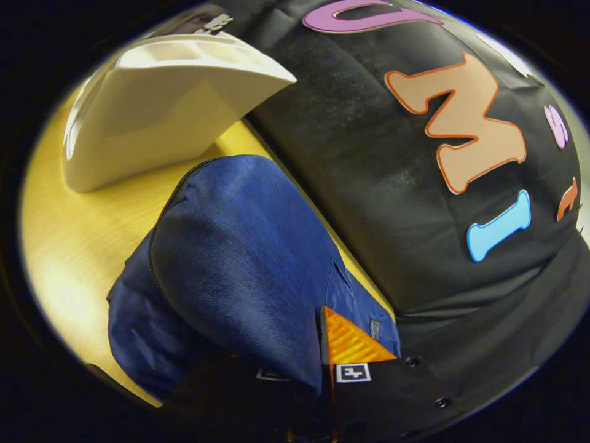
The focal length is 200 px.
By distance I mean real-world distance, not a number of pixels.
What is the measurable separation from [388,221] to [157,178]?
461 mm

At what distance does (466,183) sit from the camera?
1.039ft

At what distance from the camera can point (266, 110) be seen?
15.39 inches

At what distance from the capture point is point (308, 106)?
1.159ft

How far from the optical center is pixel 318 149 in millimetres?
405

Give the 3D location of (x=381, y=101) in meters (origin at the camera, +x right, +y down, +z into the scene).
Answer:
(0.162, -0.274, 0.299)

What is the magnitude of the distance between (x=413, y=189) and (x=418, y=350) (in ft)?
2.75

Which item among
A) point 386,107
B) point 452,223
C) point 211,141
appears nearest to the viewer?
point 211,141

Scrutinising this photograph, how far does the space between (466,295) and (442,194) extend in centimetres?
47.3

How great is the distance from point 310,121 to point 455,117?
31.4 centimetres

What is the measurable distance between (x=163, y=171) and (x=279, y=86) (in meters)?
0.18

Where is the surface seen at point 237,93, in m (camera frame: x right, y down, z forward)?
(-0.064, -0.148, 0.158)

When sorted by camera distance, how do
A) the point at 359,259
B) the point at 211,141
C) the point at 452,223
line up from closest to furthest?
the point at 211,141 < the point at 452,223 < the point at 359,259

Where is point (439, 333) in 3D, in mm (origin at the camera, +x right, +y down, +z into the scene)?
(634, 576, 577)

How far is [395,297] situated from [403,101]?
2.087ft

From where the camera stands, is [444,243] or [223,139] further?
[444,243]

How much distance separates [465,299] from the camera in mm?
468

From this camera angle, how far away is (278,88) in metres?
0.19

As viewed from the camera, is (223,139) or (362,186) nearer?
(223,139)

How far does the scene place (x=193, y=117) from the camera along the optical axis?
0.15 metres

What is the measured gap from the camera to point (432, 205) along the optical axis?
1.228 ft

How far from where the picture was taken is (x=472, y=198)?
328 millimetres

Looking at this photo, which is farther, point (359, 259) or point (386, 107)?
point (359, 259)
